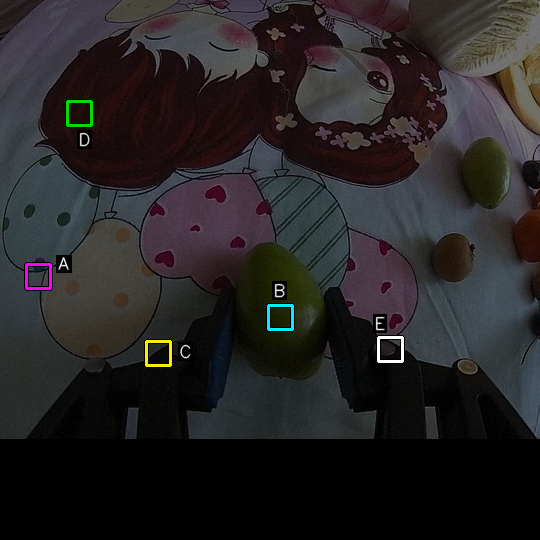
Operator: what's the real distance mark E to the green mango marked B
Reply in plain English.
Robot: approx 3.8 cm
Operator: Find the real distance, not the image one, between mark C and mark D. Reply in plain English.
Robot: About 13.8 cm.
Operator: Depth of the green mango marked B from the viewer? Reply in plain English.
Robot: Estimated at 9.2 cm.
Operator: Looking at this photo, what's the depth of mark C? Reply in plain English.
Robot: The camera is 7.1 cm from mark C.
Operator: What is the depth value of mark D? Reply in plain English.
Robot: It's about 12.8 cm away.
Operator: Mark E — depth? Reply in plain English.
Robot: Roughly 7.1 cm.
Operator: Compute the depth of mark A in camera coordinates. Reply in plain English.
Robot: The camera is 9.8 cm from mark A.
